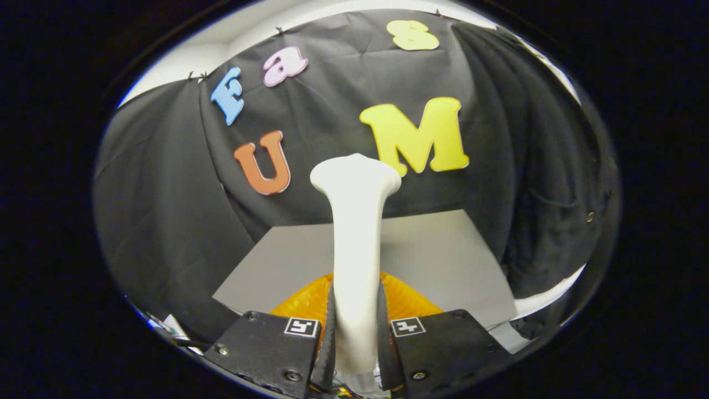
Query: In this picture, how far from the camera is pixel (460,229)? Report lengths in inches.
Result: Roughly 14 inches.
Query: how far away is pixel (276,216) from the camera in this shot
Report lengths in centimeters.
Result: Roughly 84 centimeters.
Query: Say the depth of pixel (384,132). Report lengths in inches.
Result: Roughly 24 inches.
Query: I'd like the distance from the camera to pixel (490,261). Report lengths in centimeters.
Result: Roughly 24 centimeters.
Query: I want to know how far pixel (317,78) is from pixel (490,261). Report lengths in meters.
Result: Roughly 0.85 meters.
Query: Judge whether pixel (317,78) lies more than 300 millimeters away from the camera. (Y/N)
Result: Y.
